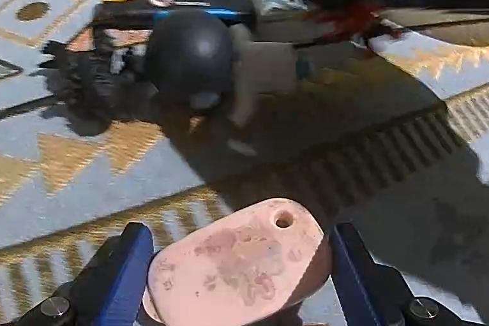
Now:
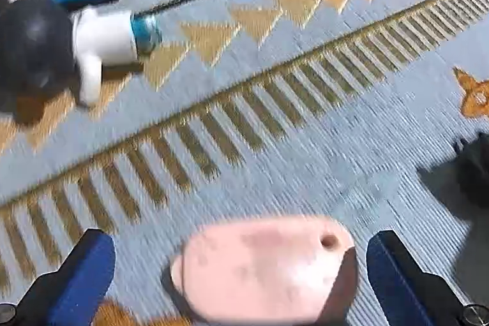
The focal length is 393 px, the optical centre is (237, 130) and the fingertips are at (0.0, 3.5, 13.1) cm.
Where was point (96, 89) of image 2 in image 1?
[248, 110]
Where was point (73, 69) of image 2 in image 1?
[229, 87]
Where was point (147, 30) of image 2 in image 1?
[306, 66]
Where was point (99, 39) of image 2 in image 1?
[261, 65]
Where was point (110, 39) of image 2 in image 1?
[274, 67]
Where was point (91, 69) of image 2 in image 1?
[246, 91]
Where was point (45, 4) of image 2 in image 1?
[208, 19]
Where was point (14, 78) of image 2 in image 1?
[169, 84]
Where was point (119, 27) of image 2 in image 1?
[283, 58]
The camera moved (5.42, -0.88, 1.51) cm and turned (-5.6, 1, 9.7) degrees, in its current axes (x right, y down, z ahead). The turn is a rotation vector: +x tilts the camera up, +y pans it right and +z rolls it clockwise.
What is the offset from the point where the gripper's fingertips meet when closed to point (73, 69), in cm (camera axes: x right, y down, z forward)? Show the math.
In image 1: (229, 87)
Lens distortion: too large to triangulate
Estimated depth ≈ 13.9 cm
Right of the camera ≈ -6.2 cm
Down from the camera ≈ -2.3 cm
Offset = (right, down, depth) - fingertips = (-6.2, -2.3, 13.9) - (0.0, 3.5, 13.1) = (-6.2, -5.8, 0.8) cm
Between the fingers? no
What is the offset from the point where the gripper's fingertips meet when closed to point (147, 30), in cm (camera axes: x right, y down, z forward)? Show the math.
In image 1: (306, 66)
Lens distortion: small
Without the rotation = (306, 66) rotated by (5.6, -1, -9.7) degrees = (285, 16)
Parallax in x = 285 - 147 = 138 px
Pixels from centre = 285 - 237 = 48 px
Depth = (focal length · move right - pixels from centre · move ahead) / parallax = (393 · 5.42 - 48 · 1.51) / 138 = (2130.06 - 72.48) / 138 = 2057.58 / 138 = 14.9 cm
Right of the camera ≈ -3.5 cm
Down from the camera ≈ -4.0 cm
Offset = (right, down, depth) - fingertips = (-3.5, -4.0, 14.9) - (0.0, 3.5, 13.1) = (-3.5, -7.5, 1.8) cm
Between the fingers? no
